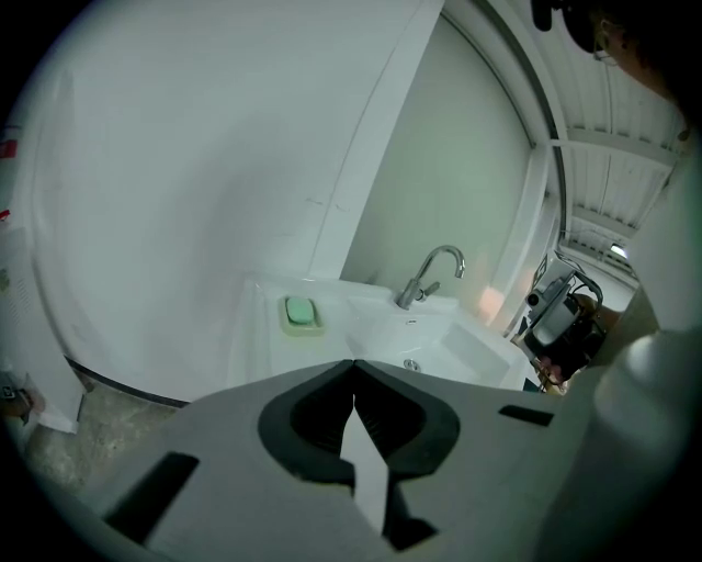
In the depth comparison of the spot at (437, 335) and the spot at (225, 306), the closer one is the spot at (225, 306).
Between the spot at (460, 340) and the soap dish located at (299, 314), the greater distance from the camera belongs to the spot at (460, 340).
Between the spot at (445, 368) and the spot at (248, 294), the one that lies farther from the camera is the spot at (445, 368).
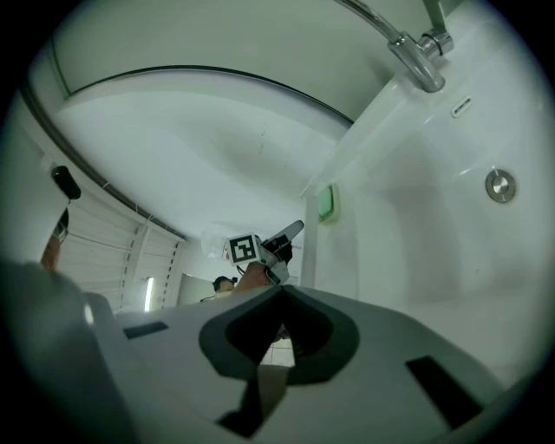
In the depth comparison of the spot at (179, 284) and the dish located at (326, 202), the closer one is the dish located at (326, 202).
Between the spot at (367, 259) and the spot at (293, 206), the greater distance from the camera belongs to the spot at (293, 206).
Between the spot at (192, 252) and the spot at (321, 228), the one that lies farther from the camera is the spot at (192, 252).
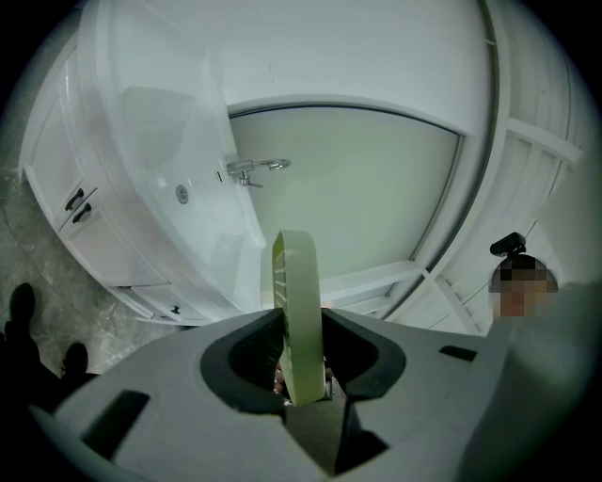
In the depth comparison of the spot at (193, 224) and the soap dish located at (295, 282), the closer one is the soap dish located at (295, 282).
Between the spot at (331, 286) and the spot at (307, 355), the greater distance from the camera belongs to the spot at (331, 286).
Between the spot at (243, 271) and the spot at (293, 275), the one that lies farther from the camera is the spot at (243, 271).
